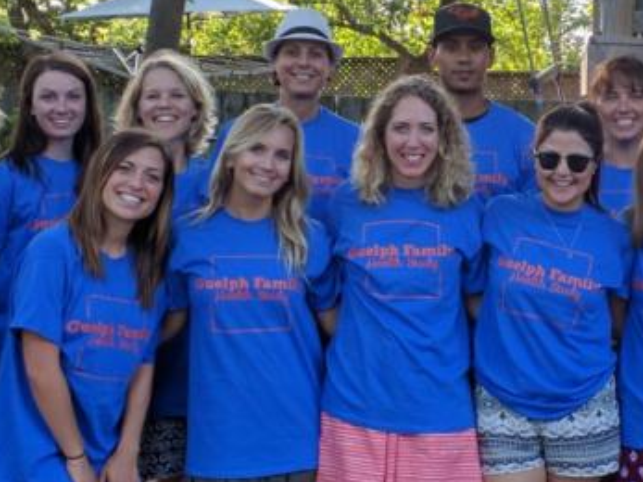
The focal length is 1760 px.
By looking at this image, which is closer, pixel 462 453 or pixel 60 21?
pixel 462 453

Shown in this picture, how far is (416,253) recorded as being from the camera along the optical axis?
4.37 meters

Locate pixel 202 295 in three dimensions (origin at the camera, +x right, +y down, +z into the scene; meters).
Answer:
(-0.29, 0.13, 4.38)

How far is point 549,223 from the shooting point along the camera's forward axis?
174 inches

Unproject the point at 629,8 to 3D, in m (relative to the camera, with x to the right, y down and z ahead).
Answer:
(1.16, -0.88, 6.58)

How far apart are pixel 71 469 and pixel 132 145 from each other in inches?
31.3

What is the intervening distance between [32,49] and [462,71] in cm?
1411

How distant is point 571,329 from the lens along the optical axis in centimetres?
432

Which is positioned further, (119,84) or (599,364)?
(119,84)

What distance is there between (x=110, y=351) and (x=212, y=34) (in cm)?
2404

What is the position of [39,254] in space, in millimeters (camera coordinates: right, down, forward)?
(-668, 33, 4279)

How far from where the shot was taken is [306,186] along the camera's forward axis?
4.52m

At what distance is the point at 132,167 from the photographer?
4.28 metres

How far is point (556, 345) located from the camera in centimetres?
430

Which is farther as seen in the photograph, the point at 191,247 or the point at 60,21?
the point at 60,21

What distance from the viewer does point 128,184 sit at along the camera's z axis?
168 inches

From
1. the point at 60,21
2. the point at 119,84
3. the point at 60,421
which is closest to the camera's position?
the point at 60,421

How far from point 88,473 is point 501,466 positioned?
1.01m

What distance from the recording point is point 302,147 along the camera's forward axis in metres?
4.70

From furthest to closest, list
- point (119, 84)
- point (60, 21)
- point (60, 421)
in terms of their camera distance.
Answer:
1. point (60, 21)
2. point (119, 84)
3. point (60, 421)

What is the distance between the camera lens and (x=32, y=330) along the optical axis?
4229mm

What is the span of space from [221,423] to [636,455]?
1.04 metres

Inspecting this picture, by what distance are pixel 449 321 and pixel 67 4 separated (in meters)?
20.0
